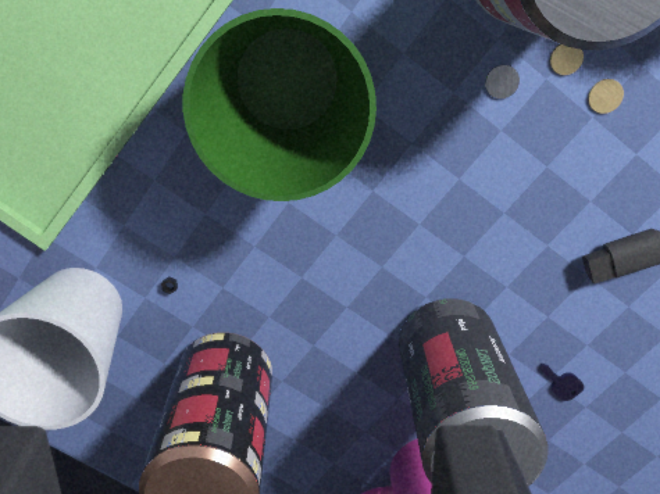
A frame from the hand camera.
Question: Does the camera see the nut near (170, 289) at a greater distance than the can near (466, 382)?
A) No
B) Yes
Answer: B)

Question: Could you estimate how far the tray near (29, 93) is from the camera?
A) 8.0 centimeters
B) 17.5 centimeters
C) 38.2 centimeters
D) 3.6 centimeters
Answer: C)

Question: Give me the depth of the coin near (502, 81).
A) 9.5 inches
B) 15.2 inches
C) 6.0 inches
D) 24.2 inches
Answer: B)

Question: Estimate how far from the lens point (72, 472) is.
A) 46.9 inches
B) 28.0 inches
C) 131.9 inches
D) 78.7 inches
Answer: B)

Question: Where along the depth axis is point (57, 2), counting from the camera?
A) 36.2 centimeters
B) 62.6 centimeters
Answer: A)

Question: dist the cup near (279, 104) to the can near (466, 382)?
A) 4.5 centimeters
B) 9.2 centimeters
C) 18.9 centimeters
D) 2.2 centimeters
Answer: C)

